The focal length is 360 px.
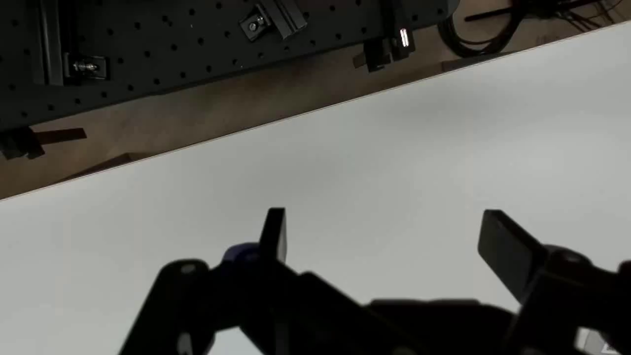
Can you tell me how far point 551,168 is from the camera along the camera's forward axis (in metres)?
0.585

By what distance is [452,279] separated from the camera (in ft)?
2.031

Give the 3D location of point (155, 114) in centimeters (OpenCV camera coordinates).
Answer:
(-57.6, -23.0, 128.5)

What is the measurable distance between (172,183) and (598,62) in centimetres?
66.4

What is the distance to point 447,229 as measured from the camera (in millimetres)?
594

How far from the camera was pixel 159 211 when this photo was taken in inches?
21.21

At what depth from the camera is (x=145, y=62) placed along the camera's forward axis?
1.310 feet

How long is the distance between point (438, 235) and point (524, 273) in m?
0.488

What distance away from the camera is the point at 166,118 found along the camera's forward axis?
1.292 m

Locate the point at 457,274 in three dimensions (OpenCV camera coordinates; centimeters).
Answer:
(23.9, 16.3, 61.8)

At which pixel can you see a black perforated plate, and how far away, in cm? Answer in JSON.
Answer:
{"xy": [173, 61], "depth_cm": 40.2}

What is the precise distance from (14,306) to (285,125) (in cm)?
49.7

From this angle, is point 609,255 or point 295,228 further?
point 609,255

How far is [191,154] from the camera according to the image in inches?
20.59

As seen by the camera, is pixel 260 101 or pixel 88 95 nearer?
pixel 88 95

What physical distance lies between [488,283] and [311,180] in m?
0.364

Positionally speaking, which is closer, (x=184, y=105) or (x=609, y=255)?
(x=609, y=255)

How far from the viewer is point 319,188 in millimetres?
555
